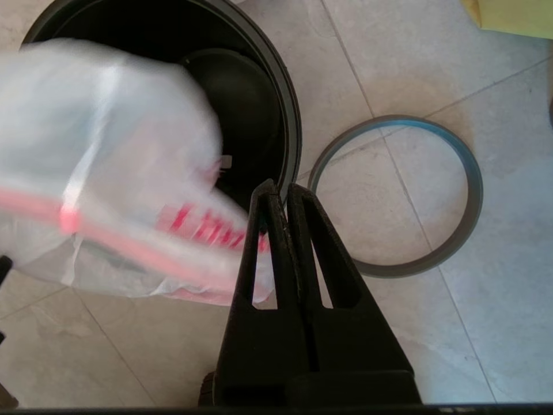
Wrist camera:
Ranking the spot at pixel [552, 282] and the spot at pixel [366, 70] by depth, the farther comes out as the spot at pixel [552, 282].
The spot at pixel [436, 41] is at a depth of 51 cm.
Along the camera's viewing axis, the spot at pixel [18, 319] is 71 cm out.
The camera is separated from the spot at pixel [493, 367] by 67 cm.
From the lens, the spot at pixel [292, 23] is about 51 cm away.
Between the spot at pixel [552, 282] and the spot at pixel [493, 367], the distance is 18 cm.
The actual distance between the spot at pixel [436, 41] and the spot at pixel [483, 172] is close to 20 cm.
